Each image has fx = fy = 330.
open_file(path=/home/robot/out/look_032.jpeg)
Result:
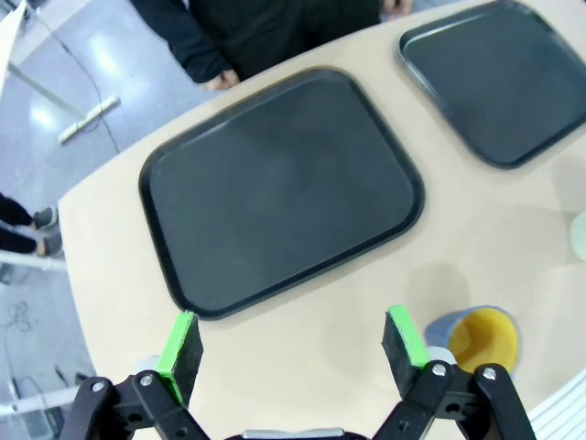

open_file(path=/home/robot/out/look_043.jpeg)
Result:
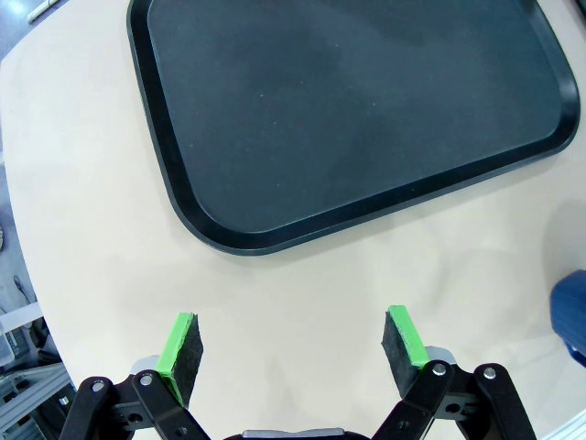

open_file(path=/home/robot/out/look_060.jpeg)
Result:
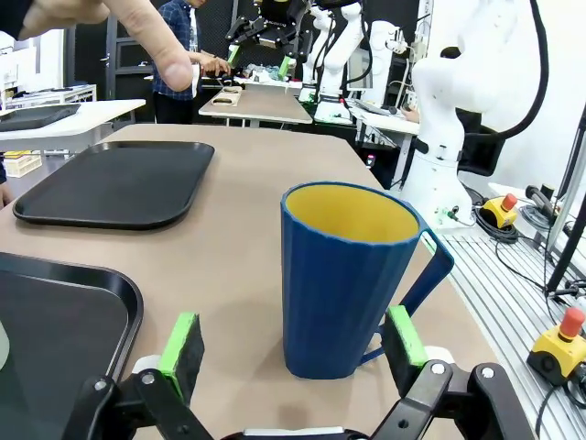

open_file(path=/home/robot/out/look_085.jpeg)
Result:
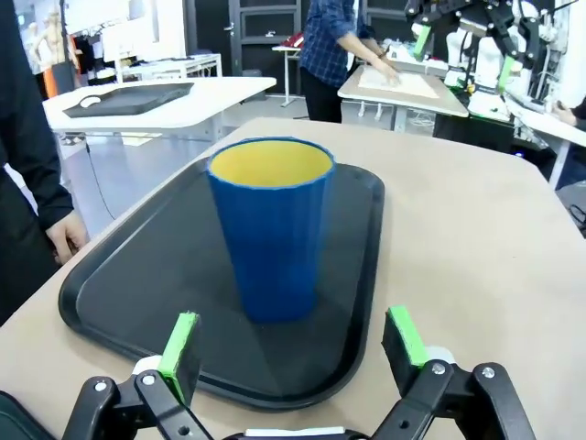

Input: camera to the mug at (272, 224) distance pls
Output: Around 182 mm.
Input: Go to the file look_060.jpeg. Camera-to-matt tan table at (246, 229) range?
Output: Around 381 mm.
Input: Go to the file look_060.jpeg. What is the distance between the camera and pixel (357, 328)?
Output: Around 180 mm.
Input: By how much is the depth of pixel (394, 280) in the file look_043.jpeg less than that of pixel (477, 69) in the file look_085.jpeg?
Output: 1038 mm.
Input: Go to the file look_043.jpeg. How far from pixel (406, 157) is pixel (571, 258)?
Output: Around 183 mm.
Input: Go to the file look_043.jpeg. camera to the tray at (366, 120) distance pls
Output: Around 217 mm.
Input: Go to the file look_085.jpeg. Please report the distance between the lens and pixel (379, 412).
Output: Around 182 mm.
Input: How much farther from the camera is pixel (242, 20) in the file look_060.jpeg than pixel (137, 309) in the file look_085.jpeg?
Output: 277 mm.
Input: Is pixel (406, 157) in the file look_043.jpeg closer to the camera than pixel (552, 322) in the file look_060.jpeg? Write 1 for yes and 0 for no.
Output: 1
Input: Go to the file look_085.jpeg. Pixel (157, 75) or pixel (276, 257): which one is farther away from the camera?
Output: Pixel (157, 75).
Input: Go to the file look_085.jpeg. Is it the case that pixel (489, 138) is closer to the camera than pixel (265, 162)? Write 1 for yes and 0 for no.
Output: 0
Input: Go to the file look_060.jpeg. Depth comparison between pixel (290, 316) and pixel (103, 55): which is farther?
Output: Pixel (103, 55).
